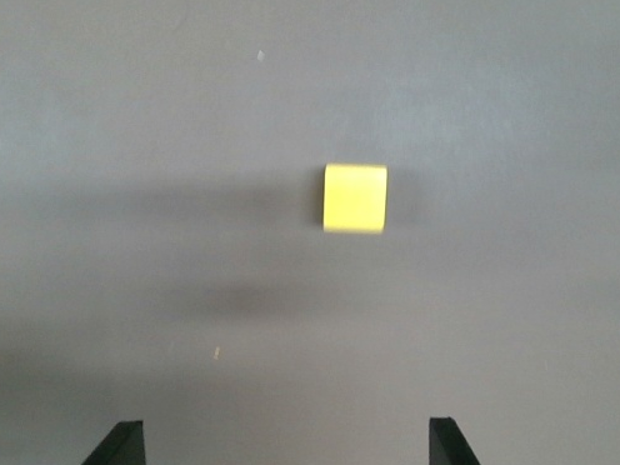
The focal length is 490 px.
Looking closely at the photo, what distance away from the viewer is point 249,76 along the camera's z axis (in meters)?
0.425

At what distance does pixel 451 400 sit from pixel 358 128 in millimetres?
272

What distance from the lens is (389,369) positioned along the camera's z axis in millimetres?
456

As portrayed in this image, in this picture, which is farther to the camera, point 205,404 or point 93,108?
point 205,404

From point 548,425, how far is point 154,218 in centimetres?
42.4

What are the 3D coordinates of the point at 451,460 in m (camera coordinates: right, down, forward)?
(0.036, 0.058, 0.120)

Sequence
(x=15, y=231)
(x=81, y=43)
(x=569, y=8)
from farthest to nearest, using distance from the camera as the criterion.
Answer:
(x=15, y=231)
(x=81, y=43)
(x=569, y=8)

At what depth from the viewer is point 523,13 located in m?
0.401

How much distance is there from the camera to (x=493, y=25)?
40.4 cm

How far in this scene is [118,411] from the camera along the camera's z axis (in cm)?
48.2

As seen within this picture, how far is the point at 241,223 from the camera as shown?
0.445 meters

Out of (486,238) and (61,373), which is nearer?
(486,238)

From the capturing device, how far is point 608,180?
1.365 feet

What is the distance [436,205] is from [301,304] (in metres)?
0.153

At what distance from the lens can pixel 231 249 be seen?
0.449 meters

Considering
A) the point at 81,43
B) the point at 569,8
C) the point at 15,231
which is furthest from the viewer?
the point at 15,231

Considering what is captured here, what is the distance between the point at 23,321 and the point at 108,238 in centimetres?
12.6

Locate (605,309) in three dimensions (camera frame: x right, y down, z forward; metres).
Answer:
(0.271, 0.071, 0.433)

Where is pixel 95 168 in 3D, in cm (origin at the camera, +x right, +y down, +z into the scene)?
(-19.5, -5.8, 44.6)

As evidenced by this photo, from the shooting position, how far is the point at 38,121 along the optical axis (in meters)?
0.443

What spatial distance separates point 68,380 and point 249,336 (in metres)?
0.192

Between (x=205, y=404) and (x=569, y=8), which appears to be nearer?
(x=569, y=8)

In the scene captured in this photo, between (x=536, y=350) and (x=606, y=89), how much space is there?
9.36 inches
